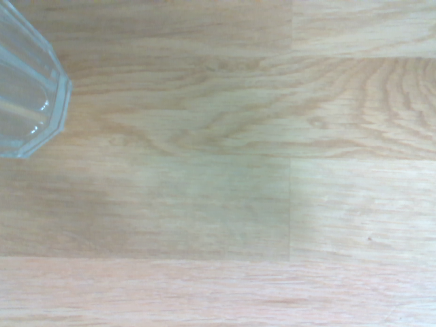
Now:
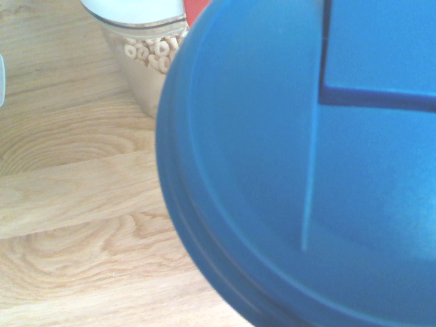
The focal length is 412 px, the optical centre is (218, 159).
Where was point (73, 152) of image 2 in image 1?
out of view
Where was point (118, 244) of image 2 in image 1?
out of view
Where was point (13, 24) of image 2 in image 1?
out of view
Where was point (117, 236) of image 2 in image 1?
out of view
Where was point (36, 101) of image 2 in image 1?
out of view
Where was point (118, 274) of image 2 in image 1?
out of view
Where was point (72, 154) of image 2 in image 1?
out of view
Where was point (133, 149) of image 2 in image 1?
out of view
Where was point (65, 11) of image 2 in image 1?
out of view
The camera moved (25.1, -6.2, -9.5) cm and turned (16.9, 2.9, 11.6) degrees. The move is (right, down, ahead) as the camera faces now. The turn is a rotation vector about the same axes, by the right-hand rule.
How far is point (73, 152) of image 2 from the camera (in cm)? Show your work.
In image 1: out of view, so can't triangulate
Depth by eye ≈ 31.8 cm
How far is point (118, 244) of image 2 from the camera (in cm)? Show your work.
In image 1: out of view, so can't triangulate
Depth by eye ≈ 29.5 cm
